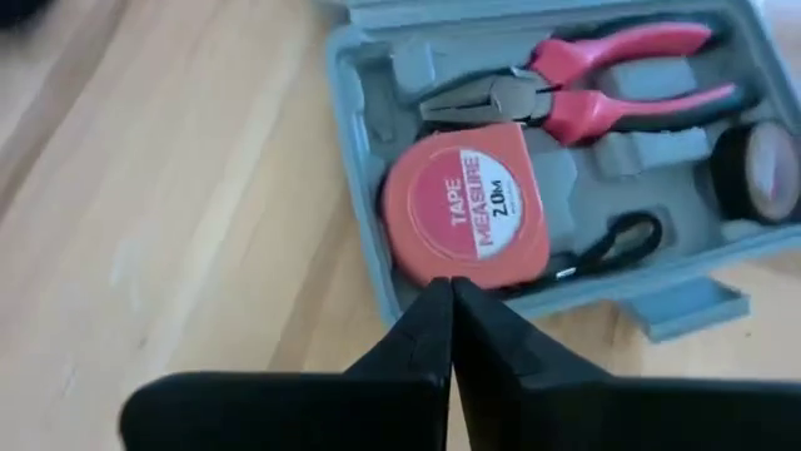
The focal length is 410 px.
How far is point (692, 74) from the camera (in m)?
0.190
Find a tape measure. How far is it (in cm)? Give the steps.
Position in the image: (463, 204)
Endpoints: (387, 227), (539, 196)
Size in the image = √((539 - 387)² + (227 - 196)²) = 155 px
True size ≈ 5.6 cm
Distance from the camera = focal length · true size / size in the image = 410 · 5.6 / 155 = 14.8 cm
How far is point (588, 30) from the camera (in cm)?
18.5
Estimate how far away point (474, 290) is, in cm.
9.5
